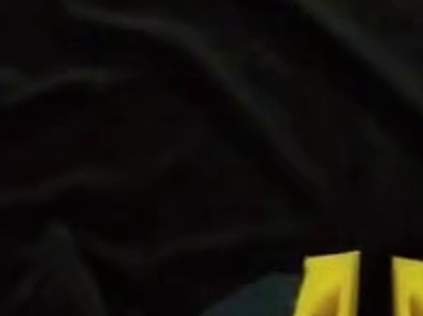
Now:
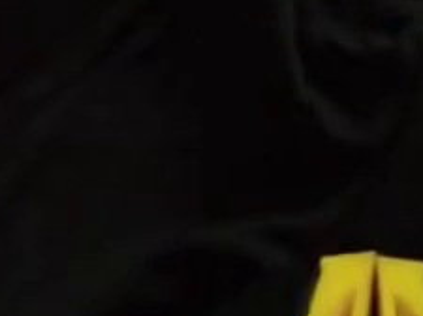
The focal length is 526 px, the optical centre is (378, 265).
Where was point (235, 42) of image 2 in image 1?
out of view
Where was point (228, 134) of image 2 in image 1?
out of view
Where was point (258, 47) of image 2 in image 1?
out of view
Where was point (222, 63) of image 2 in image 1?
out of view
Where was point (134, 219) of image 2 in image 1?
out of view
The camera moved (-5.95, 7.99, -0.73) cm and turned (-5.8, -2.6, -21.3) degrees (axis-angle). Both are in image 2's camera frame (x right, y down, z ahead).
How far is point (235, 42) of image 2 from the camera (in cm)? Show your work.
Same point in image 1: out of view, so can't triangulate
Estimated depth ≈ 21.2 cm
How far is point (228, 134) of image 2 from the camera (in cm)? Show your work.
Same point in image 1: out of view, so can't triangulate
Estimated depth ≈ 20.7 cm
